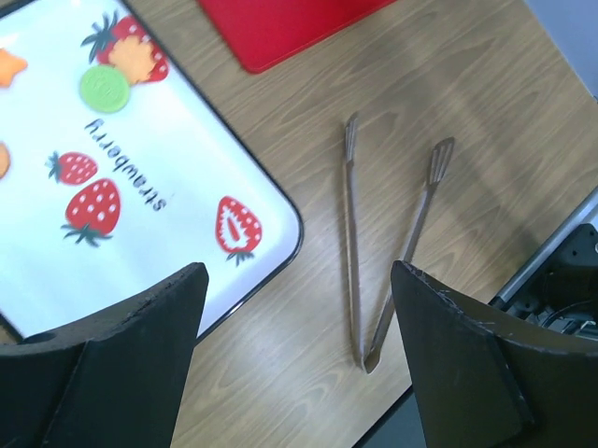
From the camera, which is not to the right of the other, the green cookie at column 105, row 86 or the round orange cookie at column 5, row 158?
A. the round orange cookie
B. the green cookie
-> A
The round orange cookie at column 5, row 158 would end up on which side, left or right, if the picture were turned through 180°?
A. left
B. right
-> B
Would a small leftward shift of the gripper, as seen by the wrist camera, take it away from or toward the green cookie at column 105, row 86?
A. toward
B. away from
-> A
